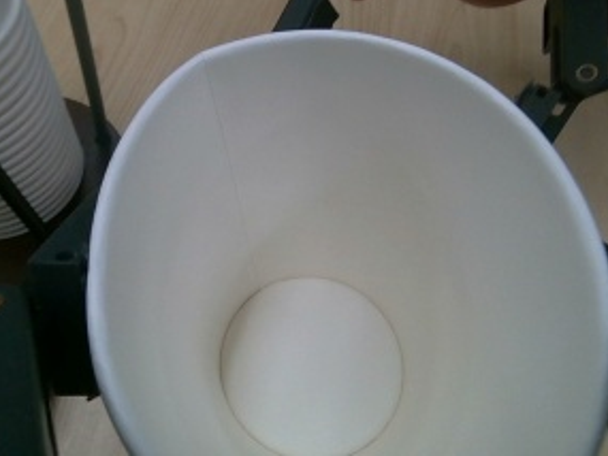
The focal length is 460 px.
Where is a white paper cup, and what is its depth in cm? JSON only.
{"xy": [350, 297], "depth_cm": 12.8}
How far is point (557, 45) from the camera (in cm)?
13.3
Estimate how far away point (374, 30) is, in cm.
32.6
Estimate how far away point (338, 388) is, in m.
0.116
